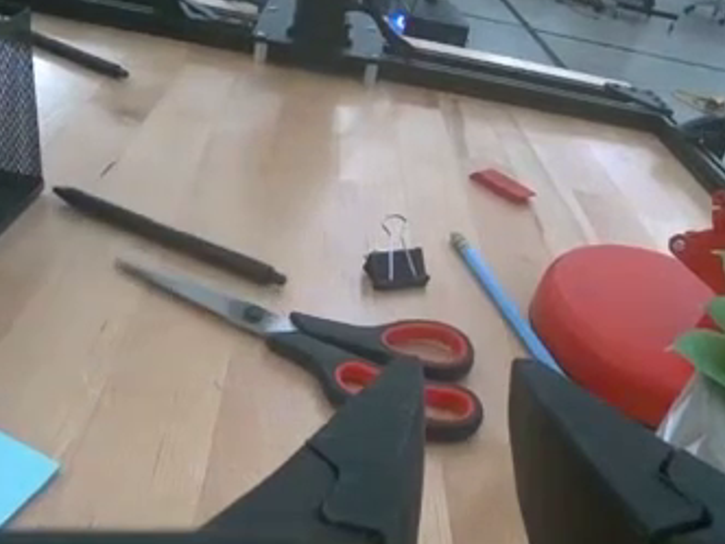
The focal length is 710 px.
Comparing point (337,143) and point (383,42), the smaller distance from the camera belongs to point (337,143).
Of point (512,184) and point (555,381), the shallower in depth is point (555,381).
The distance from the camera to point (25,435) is 25.9 cm.
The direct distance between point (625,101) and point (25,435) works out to 69.2 cm.
